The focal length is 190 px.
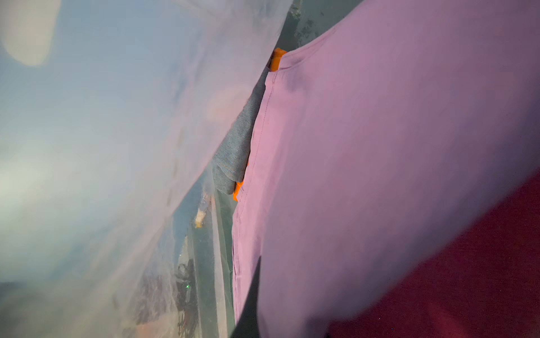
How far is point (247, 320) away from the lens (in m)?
0.063

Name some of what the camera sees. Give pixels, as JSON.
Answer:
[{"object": "orange trousers", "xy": [277, 60]}, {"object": "pink trousers", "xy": [360, 169]}]

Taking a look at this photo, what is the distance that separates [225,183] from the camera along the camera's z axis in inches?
13.26

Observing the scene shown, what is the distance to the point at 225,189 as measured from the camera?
0.340 metres
